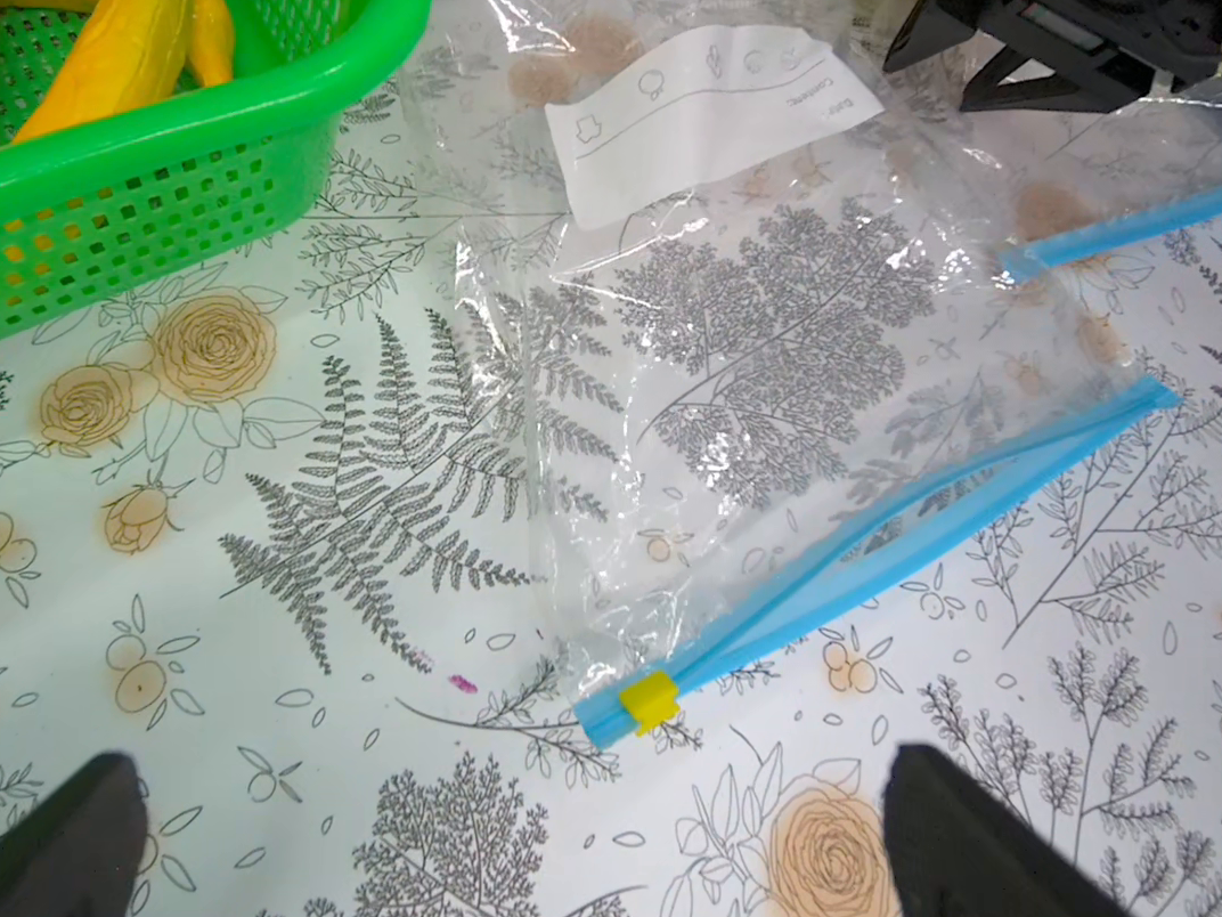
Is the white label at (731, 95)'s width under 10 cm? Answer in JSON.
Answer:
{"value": true}
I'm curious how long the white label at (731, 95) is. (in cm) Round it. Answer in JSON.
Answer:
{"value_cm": 11}
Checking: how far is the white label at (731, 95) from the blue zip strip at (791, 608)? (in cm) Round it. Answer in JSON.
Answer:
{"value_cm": 16}
